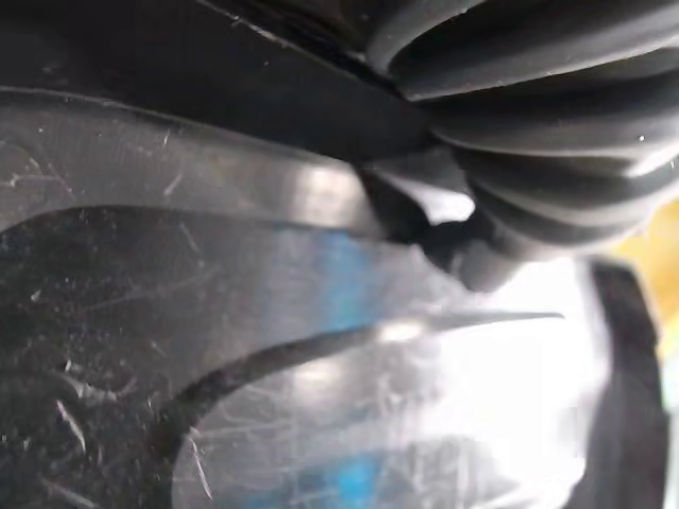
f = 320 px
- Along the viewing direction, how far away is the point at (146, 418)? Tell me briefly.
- 8.5 centimetres, roughly.
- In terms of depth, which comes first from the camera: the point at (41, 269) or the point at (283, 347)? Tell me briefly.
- the point at (41, 269)
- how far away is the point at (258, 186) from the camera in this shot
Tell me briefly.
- Maybe 9.9 centimetres.
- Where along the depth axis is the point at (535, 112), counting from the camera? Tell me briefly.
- I'd say 6.4 centimetres.
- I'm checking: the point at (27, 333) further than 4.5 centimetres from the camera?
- Yes
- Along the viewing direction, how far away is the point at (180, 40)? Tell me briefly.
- About 7.3 centimetres.
